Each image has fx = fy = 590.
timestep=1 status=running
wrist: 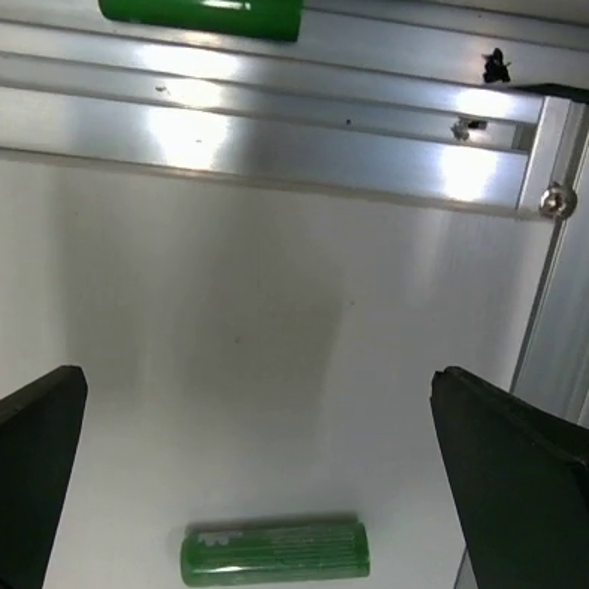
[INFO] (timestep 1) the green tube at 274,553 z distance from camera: 21.5 cm
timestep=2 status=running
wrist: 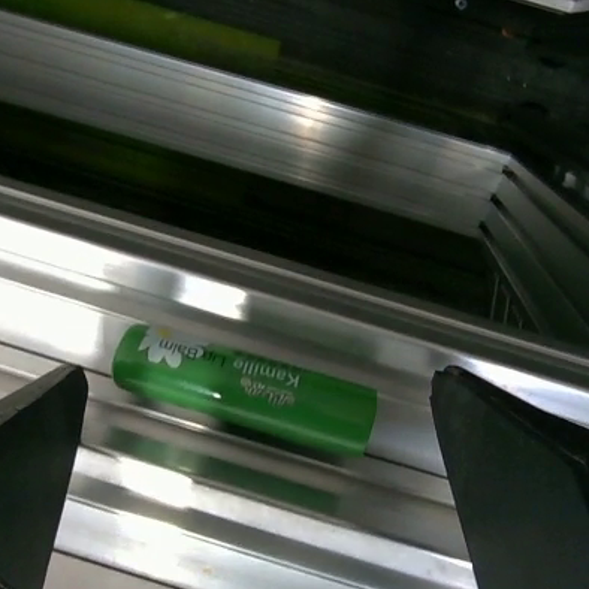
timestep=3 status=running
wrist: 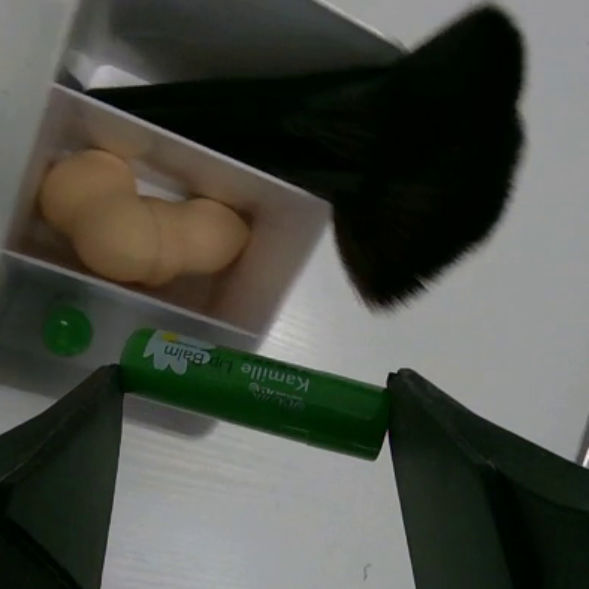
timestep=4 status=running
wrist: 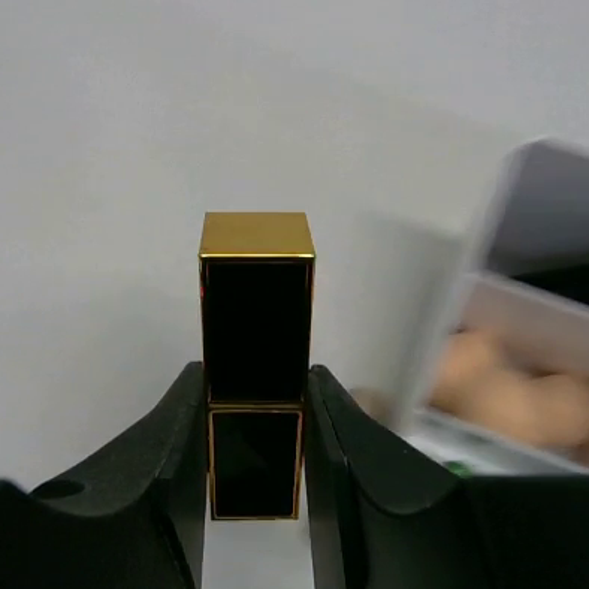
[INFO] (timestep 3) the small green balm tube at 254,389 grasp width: 1.7 cm
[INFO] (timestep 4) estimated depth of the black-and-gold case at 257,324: 12.1 cm
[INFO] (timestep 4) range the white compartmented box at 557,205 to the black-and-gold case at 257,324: 16.6 cm
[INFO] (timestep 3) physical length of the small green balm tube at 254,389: 6.5 cm
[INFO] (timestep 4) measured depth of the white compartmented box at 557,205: 23.2 cm
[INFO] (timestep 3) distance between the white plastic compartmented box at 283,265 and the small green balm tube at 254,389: 8.5 cm
